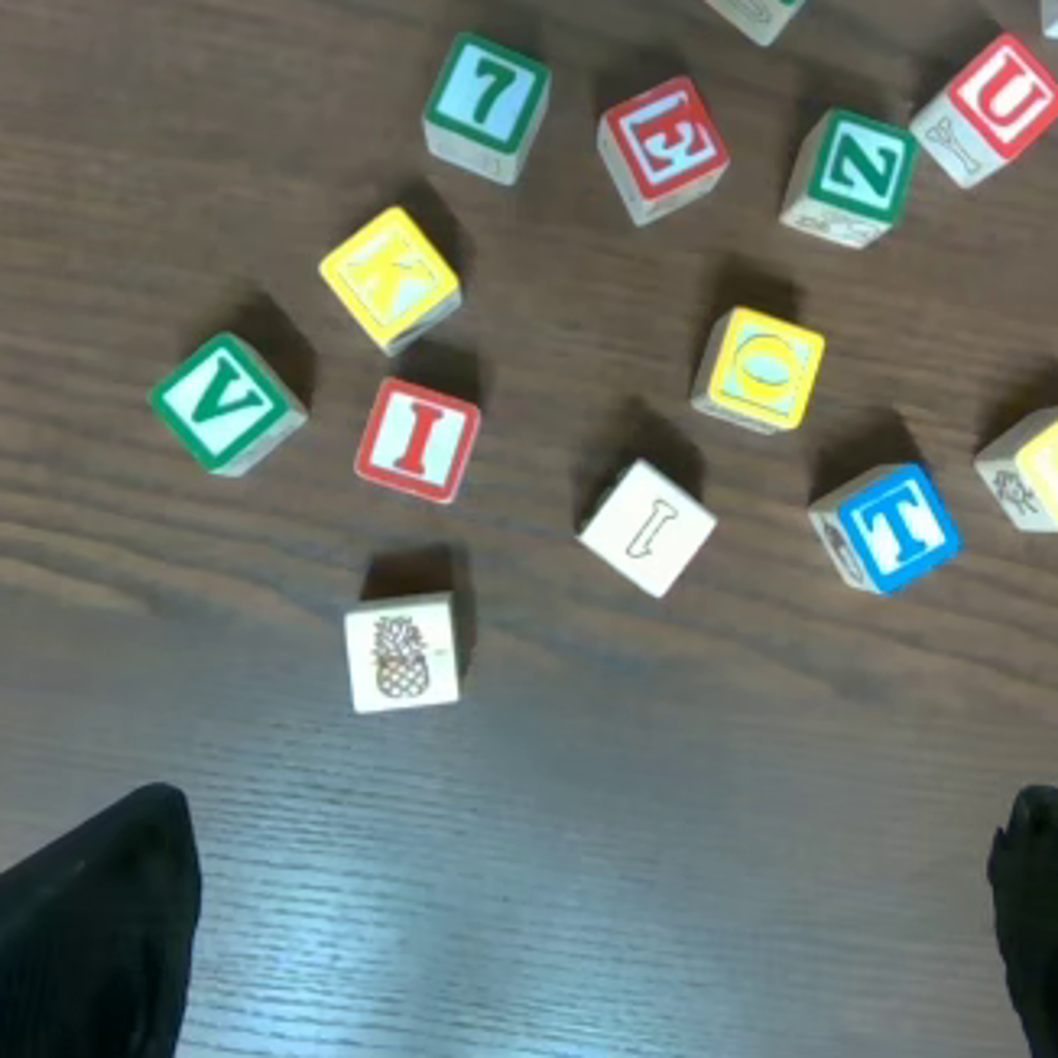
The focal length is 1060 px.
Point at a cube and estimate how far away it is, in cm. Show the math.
Position in the image: (232, 410)
Edges: (189, 362), (268, 452)
Size in pixels = sqrt((268 - 189)**2 + (452 - 362)**2) = 120 px
Real size ~ 3.4 cm
Depth = focal length * real size / size in pixels = 1060 * 3.4 / 120 = 30.0 cm
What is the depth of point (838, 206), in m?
0.320
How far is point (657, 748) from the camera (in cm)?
34.1
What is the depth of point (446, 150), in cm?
32.8
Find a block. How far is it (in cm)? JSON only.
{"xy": [1053, 468], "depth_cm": 32.3}
